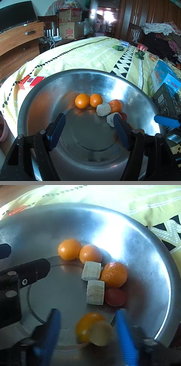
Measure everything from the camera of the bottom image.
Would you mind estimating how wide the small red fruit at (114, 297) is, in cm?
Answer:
3.3 cm
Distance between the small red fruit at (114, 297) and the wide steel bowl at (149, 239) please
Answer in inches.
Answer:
3.8 in
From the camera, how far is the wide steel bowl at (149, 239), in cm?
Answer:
19.6 cm
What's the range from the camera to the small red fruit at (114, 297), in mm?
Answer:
203 mm
